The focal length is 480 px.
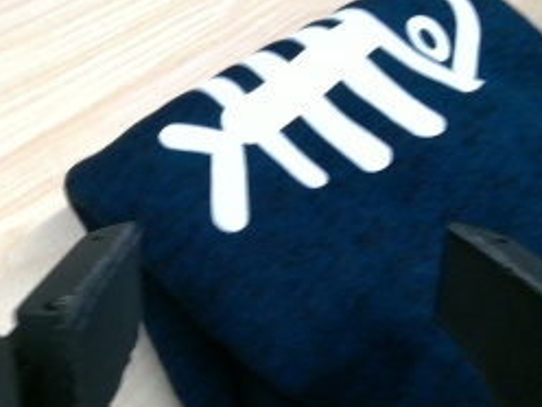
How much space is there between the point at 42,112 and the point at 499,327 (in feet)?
0.61

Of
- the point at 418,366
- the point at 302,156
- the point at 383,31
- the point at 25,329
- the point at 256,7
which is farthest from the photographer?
the point at 256,7

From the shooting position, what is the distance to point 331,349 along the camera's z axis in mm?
117

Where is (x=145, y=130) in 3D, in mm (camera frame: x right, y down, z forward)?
(-37, -21, 138)

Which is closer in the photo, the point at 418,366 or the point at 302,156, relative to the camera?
the point at 418,366

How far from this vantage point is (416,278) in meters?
0.13

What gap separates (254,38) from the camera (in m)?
0.24

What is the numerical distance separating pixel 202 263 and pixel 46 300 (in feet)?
0.19

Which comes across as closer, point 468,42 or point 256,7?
point 468,42

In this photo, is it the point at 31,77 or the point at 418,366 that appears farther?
the point at 31,77

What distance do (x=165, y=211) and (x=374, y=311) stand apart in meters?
0.06

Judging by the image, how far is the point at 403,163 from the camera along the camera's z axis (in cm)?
14.9

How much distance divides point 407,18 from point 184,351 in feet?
0.47

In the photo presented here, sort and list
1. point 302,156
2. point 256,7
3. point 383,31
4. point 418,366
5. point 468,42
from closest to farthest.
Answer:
point 418,366, point 302,156, point 383,31, point 468,42, point 256,7

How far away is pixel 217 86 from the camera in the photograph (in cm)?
15.1

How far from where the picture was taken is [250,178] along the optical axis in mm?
136

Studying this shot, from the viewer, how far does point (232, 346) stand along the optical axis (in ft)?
0.38

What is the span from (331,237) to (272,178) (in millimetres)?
24

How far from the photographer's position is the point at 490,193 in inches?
5.66

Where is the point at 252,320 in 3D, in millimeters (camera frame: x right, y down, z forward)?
(-5, 29, 117)

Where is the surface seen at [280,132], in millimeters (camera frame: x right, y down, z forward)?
(3, -22, 146)

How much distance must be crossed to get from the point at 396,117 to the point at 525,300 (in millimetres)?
92

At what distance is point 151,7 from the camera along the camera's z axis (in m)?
0.24
